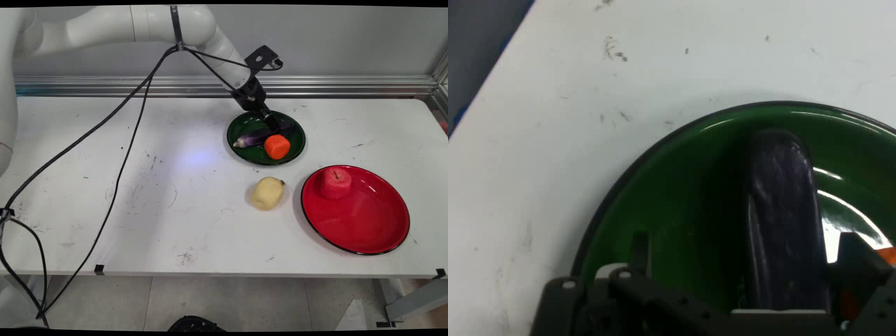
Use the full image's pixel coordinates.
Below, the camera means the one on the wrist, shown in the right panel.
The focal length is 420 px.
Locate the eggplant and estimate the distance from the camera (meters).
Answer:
(784, 224), 0.194 meters

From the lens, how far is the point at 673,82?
26.2 centimetres

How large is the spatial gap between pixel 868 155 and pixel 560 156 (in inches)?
6.81

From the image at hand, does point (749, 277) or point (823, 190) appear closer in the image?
point (749, 277)

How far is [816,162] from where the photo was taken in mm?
245

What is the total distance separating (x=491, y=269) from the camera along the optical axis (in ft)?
0.725

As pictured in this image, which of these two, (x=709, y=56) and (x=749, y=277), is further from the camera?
(x=709, y=56)

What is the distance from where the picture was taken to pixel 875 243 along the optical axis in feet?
0.782

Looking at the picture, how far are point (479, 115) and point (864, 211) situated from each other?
0.227m

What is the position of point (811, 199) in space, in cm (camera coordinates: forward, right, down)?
(19.8, 6.4, 1.5)

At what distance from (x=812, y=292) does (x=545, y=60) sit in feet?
0.646

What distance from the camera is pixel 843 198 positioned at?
0.245m

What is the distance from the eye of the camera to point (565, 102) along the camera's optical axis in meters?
0.252

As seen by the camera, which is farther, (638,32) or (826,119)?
(638,32)

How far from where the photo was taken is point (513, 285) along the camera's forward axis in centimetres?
22.0

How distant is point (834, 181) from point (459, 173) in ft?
0.688

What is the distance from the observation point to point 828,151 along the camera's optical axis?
0.792ft

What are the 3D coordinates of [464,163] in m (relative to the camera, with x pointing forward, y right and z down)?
(0.237, -0.115, -0.002)
